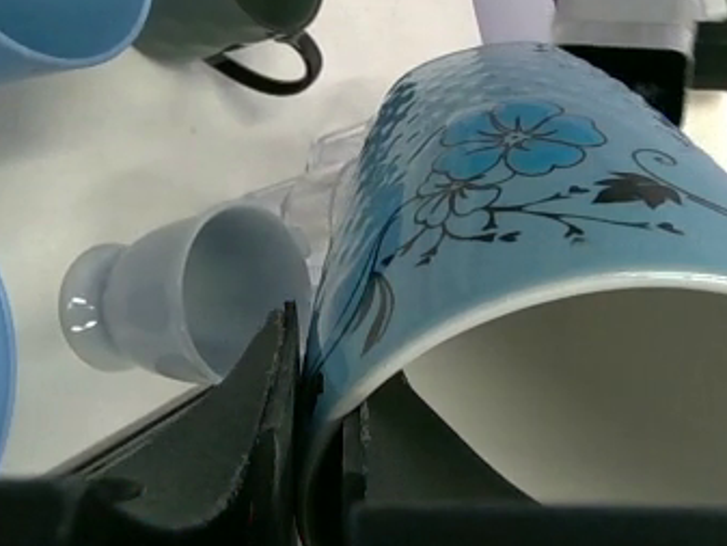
Looking through the camera, pixel x=387, y=167 is about 14.7 centimetres away.
In camera coordinates, pixel x=635, y=139 has a depth of 12.8 centimetres.
In the depth comparison of pixel x=648, y=270 and pixel x=676, y=367, the closer one is pixel x=648, y=270.
